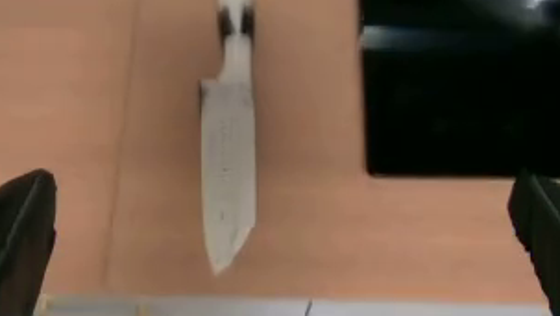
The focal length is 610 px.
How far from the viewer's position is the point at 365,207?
0.463m

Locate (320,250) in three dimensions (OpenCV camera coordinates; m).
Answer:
(0.030, 0.070, 0.446)

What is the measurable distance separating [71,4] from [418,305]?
399 mm

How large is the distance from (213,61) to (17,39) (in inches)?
6.96

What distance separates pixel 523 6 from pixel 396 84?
0.456 ft

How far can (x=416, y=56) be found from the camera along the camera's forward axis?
1.724 ft

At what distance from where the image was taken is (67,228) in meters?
0.447

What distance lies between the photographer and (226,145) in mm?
469

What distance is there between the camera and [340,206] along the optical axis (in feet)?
1.516

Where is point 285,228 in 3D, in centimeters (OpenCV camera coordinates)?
(0.3, 5.4, 45.2)

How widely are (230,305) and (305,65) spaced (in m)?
0.211

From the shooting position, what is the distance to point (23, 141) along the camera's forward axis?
1.577ft

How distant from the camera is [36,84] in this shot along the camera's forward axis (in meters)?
0.507

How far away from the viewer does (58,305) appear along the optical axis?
1.479ft

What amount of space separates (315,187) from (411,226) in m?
0.078

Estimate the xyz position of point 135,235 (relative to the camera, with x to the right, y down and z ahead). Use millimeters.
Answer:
(-110, 59, 447)

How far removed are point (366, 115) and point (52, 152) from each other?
0.257 meters

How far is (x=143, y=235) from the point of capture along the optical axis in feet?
1.466
